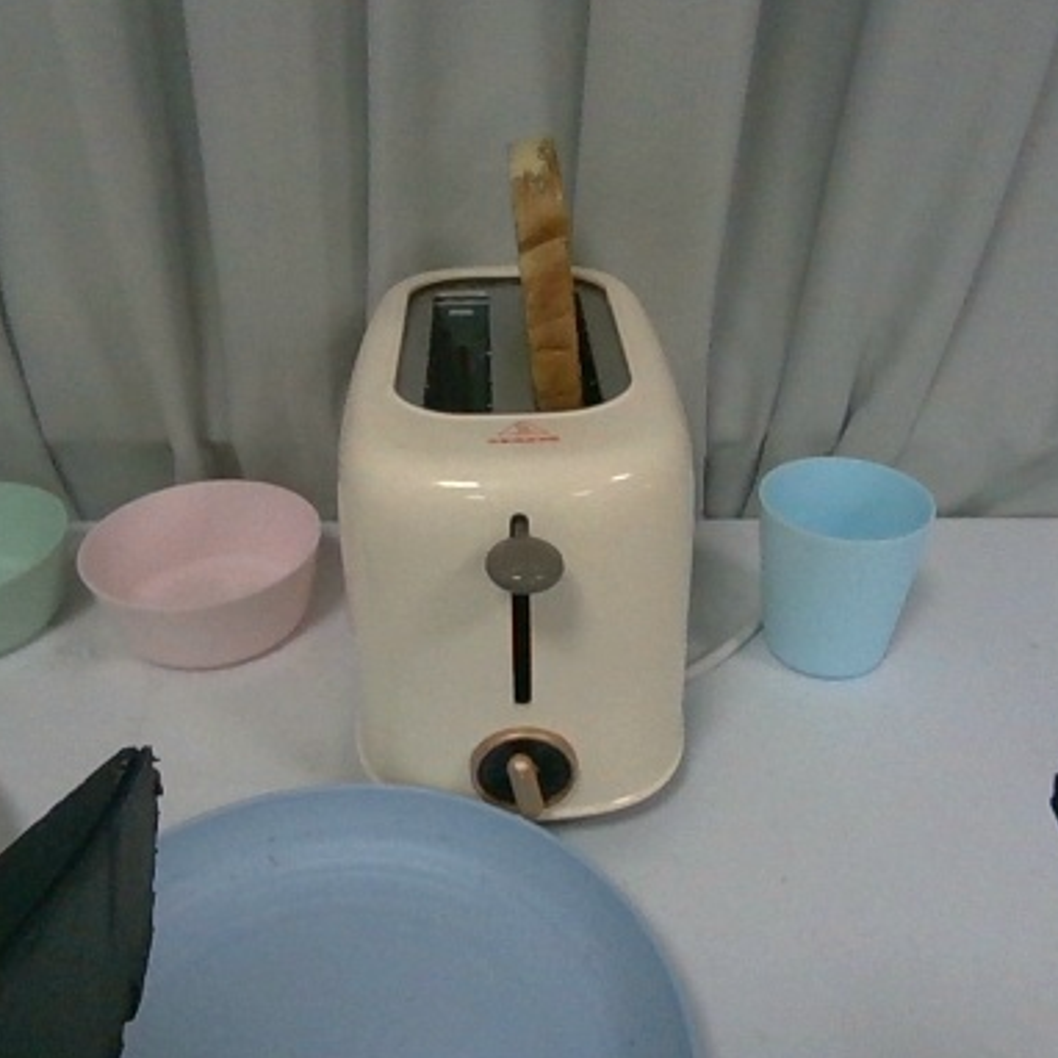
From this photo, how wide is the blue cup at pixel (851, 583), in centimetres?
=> Maybe 6.6 centimetres.
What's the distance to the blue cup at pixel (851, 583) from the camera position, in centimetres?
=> Looks like 47.5 centimetres.
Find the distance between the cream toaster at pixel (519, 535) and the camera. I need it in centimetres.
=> 35.3 centimetres, roughly.
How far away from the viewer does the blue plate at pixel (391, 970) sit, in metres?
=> 0.373 metres.
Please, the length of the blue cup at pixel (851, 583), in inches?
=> close to 4.1 inches
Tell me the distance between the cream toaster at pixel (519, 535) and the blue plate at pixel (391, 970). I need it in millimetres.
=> About 156 millimetres, straight-line.
